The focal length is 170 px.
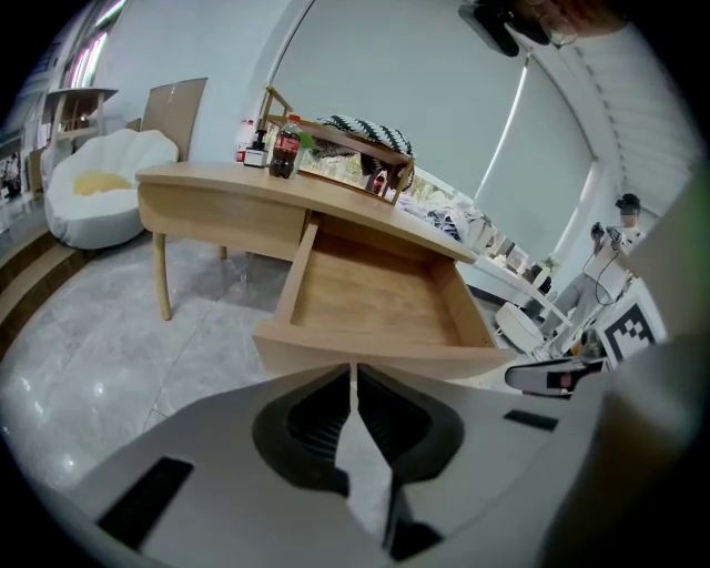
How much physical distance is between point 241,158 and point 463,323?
135.1cm

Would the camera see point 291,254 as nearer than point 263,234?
No

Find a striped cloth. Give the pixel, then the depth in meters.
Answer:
[378,133], 0.520 meters

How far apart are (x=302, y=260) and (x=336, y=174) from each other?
1.242m

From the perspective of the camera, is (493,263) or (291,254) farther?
(493,263)

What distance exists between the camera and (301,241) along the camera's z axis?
0.308 metres

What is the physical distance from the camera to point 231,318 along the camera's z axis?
494 millimetres

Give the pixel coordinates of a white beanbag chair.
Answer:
[100, 183]

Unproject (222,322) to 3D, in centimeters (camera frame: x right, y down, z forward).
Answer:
(-44.1, 12.9, 46.9)

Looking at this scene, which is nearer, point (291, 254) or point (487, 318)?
point (291, 254)

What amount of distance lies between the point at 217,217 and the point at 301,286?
0.691 feet

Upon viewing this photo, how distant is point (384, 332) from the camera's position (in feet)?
0.831

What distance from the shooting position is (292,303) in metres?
0.155

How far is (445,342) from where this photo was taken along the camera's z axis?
0.284 m

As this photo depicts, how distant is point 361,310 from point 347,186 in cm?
62.1

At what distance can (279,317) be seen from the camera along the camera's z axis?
0.140m

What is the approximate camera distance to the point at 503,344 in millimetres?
981

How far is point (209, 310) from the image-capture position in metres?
0.479

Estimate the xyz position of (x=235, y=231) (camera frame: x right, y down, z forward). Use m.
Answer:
(-0.224, -0.099, 0.271)

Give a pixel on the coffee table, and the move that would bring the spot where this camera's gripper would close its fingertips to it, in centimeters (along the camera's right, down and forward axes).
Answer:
(240, 183), offset (-18.0, -20.4, 9.1)
